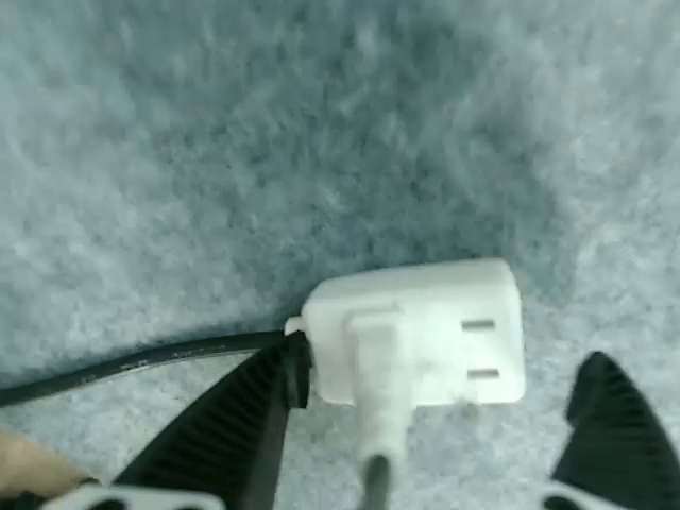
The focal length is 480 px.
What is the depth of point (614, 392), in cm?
9.7
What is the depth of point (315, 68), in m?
0.083
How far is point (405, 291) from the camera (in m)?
0.103
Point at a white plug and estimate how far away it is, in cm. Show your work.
Pixel: (459, 337)
Endpoints: (323, 399), (515, 283)
Size in the image = √((515 - 323)² + (399 - 283)²) = 224 px
True size ≈ 5.1 cm
Depth = focal length × true size / size in the image = 480 × 5.1 / 224 = 10.9 cm
